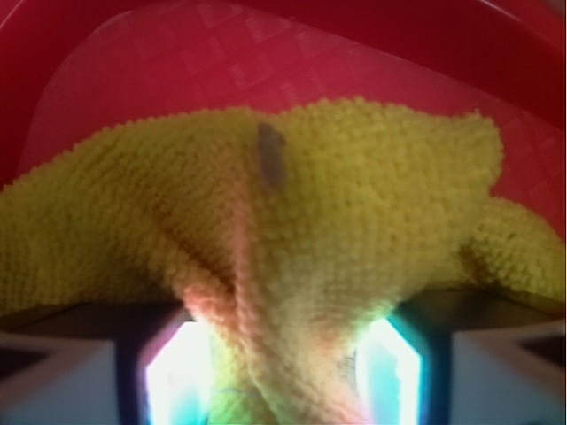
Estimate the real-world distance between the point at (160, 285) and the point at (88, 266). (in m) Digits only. 0.018
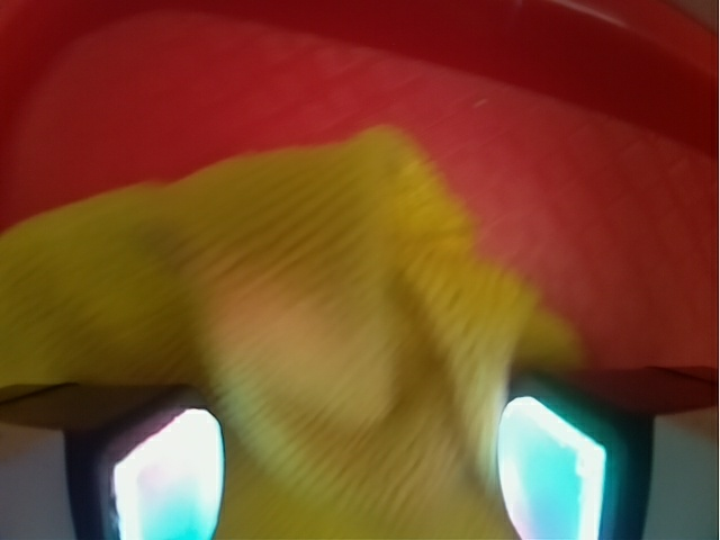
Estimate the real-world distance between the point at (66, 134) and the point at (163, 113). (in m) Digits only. 0.026
